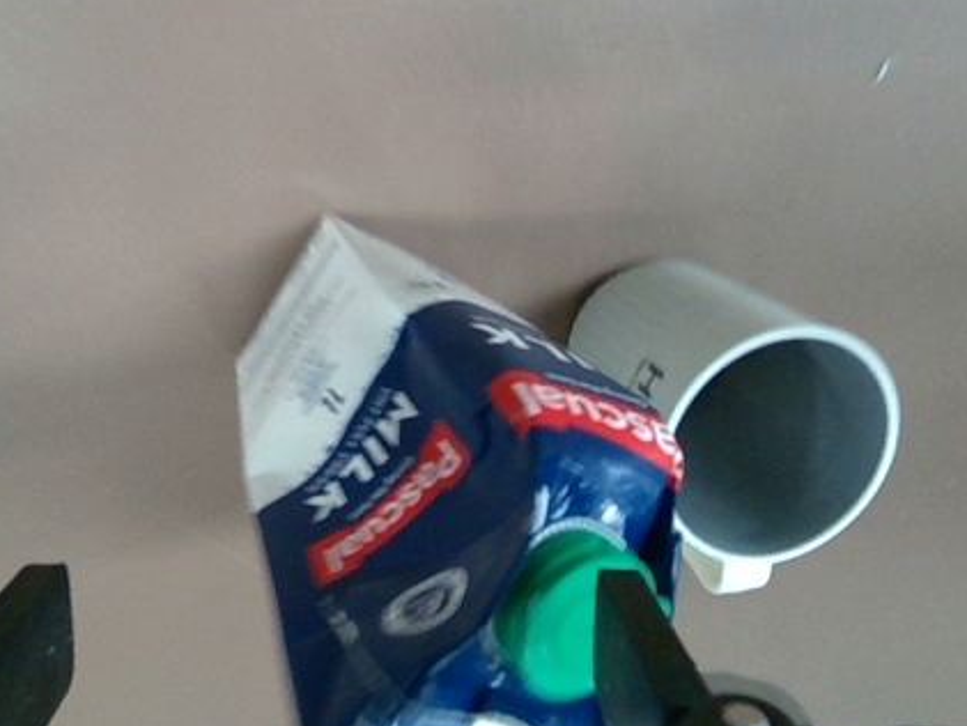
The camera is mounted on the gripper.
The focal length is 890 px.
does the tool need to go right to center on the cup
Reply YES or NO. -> YES
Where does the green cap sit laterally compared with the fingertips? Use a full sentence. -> Measured sideways from the fingers, the position of the green cap is 3.9 centimetres right.
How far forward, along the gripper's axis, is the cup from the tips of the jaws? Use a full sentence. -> The gripper's remaining advance to be level with the cup is 17.5 centimetres.
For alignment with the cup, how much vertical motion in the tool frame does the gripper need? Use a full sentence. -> In the gripper's frame, the cup sits relative to its pointing line, up or down, at 0.3 centimetres up.
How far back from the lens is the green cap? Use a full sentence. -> Relative to the camera, the green cap sits at a depth of 16.0 centimetres.
